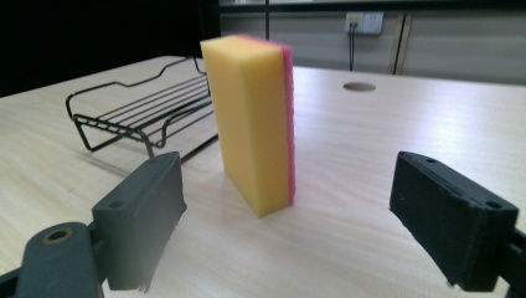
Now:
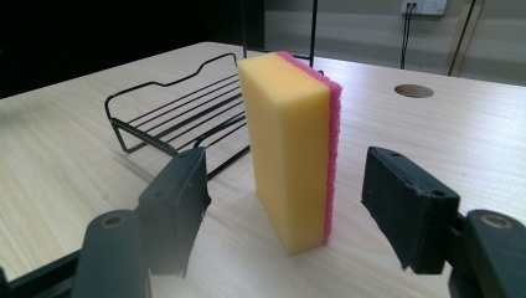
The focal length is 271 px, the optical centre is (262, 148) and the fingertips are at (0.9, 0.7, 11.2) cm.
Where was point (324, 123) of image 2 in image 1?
[280, 80]
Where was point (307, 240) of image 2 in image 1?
[274, 203]
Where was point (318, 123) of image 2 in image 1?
[275, 79]
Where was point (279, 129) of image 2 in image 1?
[243, 83]
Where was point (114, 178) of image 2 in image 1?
[79, 173]
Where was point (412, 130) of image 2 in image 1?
[361, 116]
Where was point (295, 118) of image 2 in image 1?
[256, 72]
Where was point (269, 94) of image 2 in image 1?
[231, 55]
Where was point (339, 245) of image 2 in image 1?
[303, 204]
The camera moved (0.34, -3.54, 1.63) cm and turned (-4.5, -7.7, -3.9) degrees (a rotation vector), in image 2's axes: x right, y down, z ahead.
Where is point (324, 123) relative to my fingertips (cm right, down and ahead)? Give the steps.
Match in image 1: (280, 80)
Lens distortion: small
Corrected for the turn = (280, 80) rotated by (4.5, 7.7, 3.9) degrees = (324, 58)
Parallax in y = 58 - 123 = -65 px
Pixels from centre = 58 - 148 = -90 px
Depth = (focal length * move down - pixels from centre * move ahead) / parallax = (271 * (-3.54) - (-90) * 1.63) / (-65) = (-959.34 - (-146.7)) / (-65) = -812.64 / (-65) = 12.5 cm
Right of the camera = (x - centre x) * depth / focal length = (324 - 262) * 12.5 / 271 = 2.9 cm
Down from the camera = (y - centre y) * depth / focal length = (123 - 148) * 12.5 / 271 = -1.2 cm
From the fingertips = (right, down, depth) - fingertips = (2.9, -1.2, 12.5) - (0.9, 0.7, 11.2) = (2.0, -1.9, 1.3) cm
Between the fingers? no
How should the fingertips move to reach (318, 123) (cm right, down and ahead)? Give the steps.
Match in image 1: (275, 79)
Lens distortion: small
Corrected for the turn = (275, 79) rotated by (4.5, 7.7, 3.9) degrees = (318, 57)
Parallax in y = 57 - 123 = -66 px
Pixels from centre = 57 - 148 = -91 px
Depth = (focal length * move down - pixels from centre * move ahead) / parallax = (271 * (-3.54) - (-91) * 1.63) / (-66) = (-959.34 - (-148.33)) / (-66) = -811.01 / (-66) = 12.3 cm
Right of the camera = (x - centre x) * depth / focal length = (318 - 262) * 12.3 / 271 = 2.5 cm
Down from the camera = (y - centre y) * depth / focal length = (123 - 148) * 12.3 / 271 = -1.1 cm
From the fingertips = (right, down, depth) - fingertips = (2.5, -1.1, 12.3) - (0.9, 0.7, 11.2) = (1.6, -1.8, 1.1) cm
Between the fingers? no
